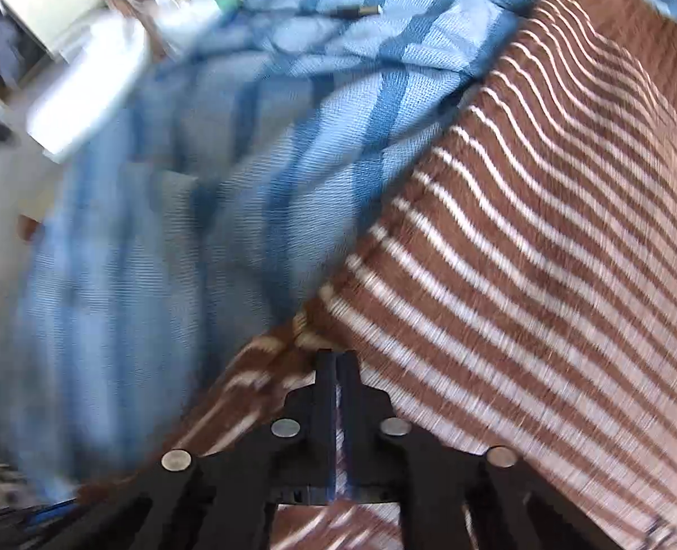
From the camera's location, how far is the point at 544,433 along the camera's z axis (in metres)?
0.107

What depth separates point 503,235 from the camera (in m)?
0.130

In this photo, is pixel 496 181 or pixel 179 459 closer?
pixel 179 459

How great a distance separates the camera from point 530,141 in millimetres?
138

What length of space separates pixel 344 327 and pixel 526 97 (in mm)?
142

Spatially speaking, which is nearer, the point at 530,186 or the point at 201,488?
the point at 201,488

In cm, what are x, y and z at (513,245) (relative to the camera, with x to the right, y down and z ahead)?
(7.2, -1.1, 13.0)

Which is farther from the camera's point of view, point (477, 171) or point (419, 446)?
point (477, 171)

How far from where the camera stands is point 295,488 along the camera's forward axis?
6.4 cm

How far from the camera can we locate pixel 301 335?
0.403 ft

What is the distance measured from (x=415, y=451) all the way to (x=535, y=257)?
0.099 m

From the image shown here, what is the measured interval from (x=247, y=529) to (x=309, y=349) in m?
0.075

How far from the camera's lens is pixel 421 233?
12.6 centimetres

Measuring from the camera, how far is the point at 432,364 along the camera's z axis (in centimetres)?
11.8

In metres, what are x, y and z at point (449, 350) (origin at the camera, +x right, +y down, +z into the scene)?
(0.040, 0.027, 0.119)

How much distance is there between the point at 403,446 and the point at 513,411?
67mm

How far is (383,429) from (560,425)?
0.278ft

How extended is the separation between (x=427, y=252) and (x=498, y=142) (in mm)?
63

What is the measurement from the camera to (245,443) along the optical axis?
7.1 cm

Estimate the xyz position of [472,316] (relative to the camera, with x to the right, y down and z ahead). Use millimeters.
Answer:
(50, 16, 123)

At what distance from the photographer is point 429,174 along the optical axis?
130 mm
